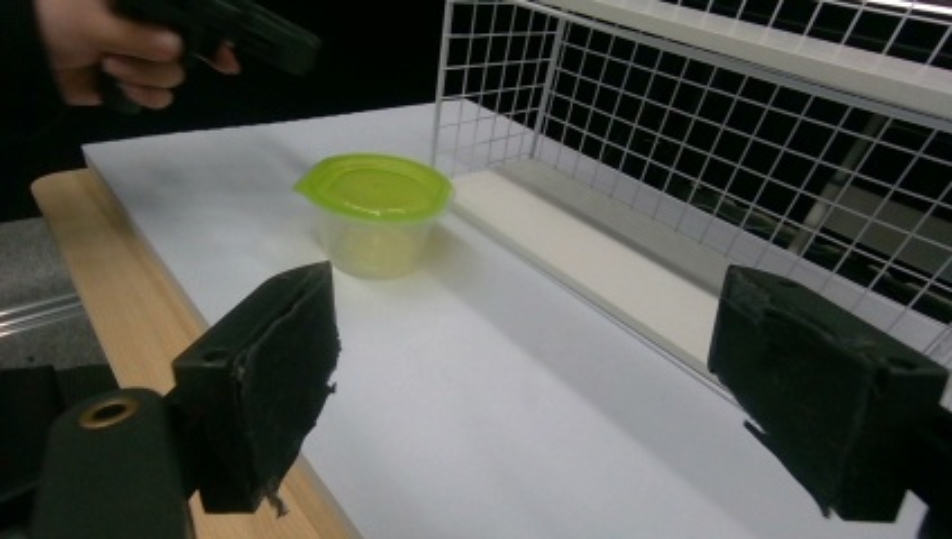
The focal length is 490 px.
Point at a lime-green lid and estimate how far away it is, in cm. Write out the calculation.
Pixel: (369, 185)
Endpoints: (303, 176), (449, 197)
Size in pixels = sqrt((449 - 303)**2 + (197 - 176)**2) = 148 px
Physical size ~ 10.5 cm
Depth = focal length * physical size / size in pixels = 490 * 10.5 / 148 = 34.8 cm
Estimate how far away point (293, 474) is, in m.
0.240
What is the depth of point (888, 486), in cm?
6.5
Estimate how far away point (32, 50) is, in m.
0.290
